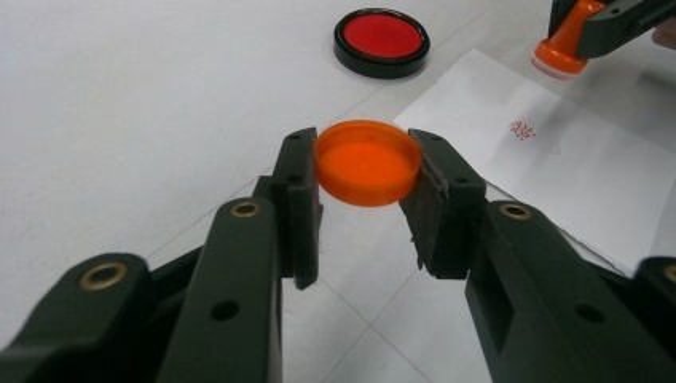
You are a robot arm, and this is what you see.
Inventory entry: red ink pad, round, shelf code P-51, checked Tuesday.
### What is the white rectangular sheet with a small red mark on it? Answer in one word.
Paper

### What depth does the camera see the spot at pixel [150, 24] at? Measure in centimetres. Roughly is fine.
about 26 cm

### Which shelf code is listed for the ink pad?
P-51

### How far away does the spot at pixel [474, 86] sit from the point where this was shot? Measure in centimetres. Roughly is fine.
about 24 cm

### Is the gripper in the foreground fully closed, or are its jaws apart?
Jaws apart, holding something

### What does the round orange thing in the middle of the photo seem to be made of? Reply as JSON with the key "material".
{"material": "plastic"}

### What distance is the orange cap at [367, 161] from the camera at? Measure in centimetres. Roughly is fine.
about 8 cm

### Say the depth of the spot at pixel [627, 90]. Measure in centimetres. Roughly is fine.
about 25 cm

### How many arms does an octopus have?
Eight arms

